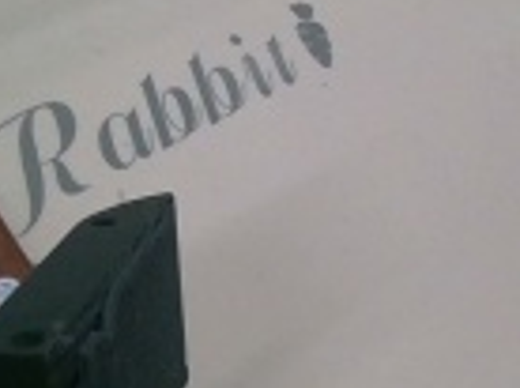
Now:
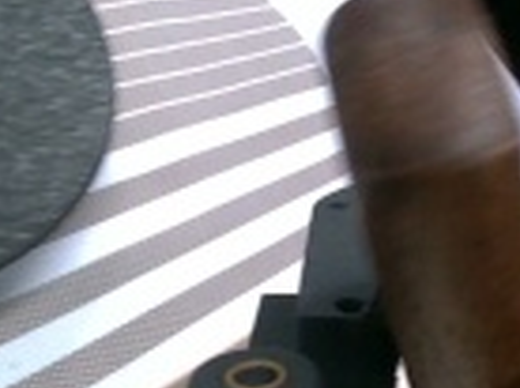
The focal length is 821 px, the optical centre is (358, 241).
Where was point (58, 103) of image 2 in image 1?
out of view
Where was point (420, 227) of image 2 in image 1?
moved
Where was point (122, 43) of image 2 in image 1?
out of view
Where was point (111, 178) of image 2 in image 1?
out of view
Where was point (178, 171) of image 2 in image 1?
out of view
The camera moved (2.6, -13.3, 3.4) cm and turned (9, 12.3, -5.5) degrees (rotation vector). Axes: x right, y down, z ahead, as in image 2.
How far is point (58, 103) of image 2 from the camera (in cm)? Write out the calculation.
In image 1: out of view, so can't triangulate
Depth ≈ 26.0 cm
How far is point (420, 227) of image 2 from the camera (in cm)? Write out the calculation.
In image 1: it moved, so can't triangulate
Depth ≈ 6.8 cm
